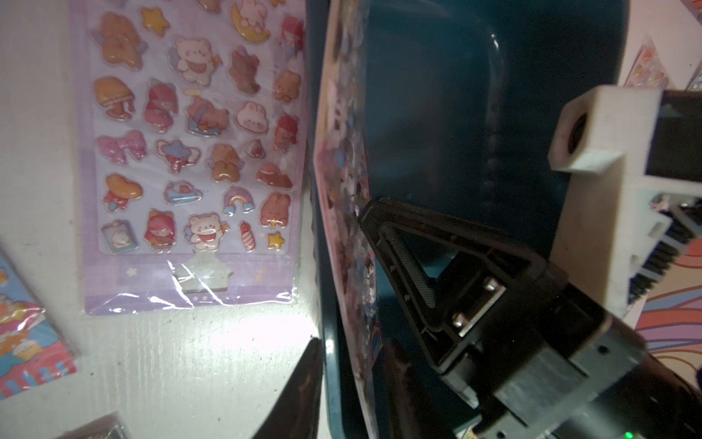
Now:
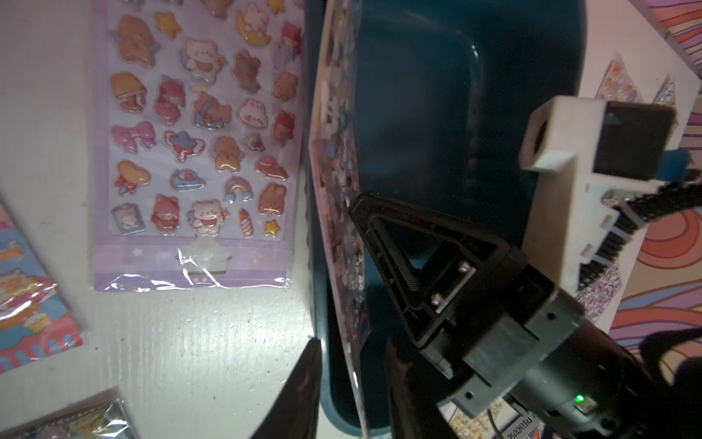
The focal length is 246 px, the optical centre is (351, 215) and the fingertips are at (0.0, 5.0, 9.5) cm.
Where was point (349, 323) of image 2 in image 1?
[360, 341]
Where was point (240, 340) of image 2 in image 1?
[244, 359]
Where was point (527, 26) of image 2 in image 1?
[555, 10]
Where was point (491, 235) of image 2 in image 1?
[524, 248]
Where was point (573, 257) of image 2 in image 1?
[621, 274]
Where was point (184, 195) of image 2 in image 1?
[180, 208]
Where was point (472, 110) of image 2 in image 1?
[492, 105]
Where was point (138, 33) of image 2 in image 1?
[122, 33]
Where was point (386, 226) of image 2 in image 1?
[400, 236]
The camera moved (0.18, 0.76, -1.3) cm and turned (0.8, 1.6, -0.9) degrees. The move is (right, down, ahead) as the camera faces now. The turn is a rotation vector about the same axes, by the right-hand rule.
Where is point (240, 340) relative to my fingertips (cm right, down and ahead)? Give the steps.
In image 1: (244, 359)
Lens distortion: small
Corrected for the turn = (244, 359) rotated by (-0.8, -1.6, 0.9) degrees = (232, 364)
Disparity in y = 364 - 340 = 24 px
Pixels from centre = 364 - 215 = 149 px
Depth = (focal length * move down - pixels from centre * move ahead) / disparity = (246 * 0.76 - 149 * (-1.3)) / 24 = (186.96 - (-193.7)) / 24 = 380.66 / 24 = 15.9 cm
Right of the camera ≈ -7.3 cm
Down from the camera ≈ 7.6 cm
From the fingertips = (right, down, depth) - fingertips = (-7.3, 7.6, 15.9) - (0.0, 5.0, 9.5) = (-7.3, 2.6, 6.4) cm
Is that point where the fingertips would close? no
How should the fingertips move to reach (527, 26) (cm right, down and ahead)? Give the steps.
In image 1: (555, 10)
Lens distortion: small
Corrected for the turn = (555, 10) rotated by (-0.8, -1.6, 0.9) degrees = (545, 23)
Disparity in x = 545 - 527 = 18 px
Pixels from centre = 545 - 351 = 194 px
Depth = (focal length * move right - pixels from centre * move ahead) / disparity = (246 * 0.18 - 194 * (-1.3)) / 18 = (44.28 - (-252.2)) / 18 = 296.48 / 18 = 16.5 cm
Right of the camera ≈ 11.8 cm
Down from the camera ≈ -12.0 cm
From the fingertips = (right, down, depth) - fingertips = (11.8, -12.0, 16.5) - (0.0, 5.0, 9.5) = (11.8, -17.0, 7.0) cm
Is that point where the fingertips would close? no
